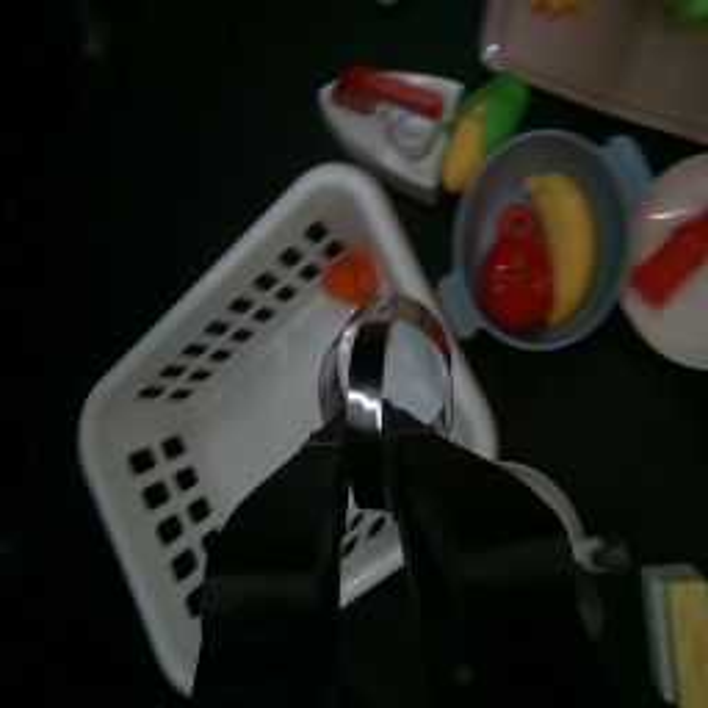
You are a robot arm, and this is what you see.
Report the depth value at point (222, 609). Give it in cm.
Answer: Maybe 6.9 cm.
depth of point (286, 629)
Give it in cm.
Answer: Close to 7.0 cm.
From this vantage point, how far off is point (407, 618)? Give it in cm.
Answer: Point (407, 618) sits about 38.3 cm away.
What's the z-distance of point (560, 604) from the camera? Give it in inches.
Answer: 2.8 in or so.
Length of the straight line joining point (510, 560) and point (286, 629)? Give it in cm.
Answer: It comes to 3.8 cm.
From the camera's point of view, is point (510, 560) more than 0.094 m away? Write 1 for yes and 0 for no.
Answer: 0
